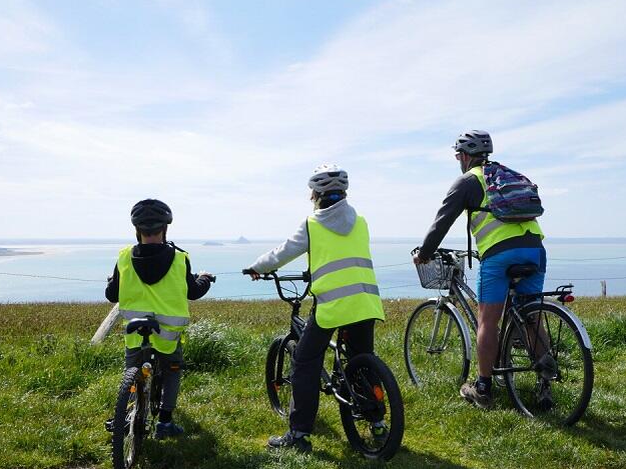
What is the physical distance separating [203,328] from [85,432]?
9.53 ft

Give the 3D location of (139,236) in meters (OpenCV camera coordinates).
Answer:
(-1.57, 0.02, 5.59)

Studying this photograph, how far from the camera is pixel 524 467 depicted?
4831 millimetres

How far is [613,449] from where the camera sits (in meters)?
5.09

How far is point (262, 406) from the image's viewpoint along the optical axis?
6611mm

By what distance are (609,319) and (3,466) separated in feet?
29.5

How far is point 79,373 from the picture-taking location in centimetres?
762

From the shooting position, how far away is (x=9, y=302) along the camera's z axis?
32.7 metres

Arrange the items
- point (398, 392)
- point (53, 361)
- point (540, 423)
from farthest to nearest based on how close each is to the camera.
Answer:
point (53, 361) > point (540, 423) > point (398, 392)

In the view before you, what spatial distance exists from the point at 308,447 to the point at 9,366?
4.47m

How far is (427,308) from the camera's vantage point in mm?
7591

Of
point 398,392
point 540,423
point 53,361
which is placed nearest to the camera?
point 398,392

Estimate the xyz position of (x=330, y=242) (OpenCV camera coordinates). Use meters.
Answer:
(0.15, 0.07, 5.27)

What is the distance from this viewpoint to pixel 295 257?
550cm

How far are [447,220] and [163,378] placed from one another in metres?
3.23

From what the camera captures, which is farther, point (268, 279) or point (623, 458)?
point (268, 279)

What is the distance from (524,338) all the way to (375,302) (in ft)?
5.79

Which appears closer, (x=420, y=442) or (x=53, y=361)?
(x=420, y=442)

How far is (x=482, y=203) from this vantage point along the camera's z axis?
6209 millimetres

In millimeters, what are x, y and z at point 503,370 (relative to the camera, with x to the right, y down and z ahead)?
(1904, 1364, 6072)

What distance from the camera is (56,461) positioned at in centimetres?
517

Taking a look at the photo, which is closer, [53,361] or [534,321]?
[534,321]

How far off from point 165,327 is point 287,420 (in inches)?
64.7
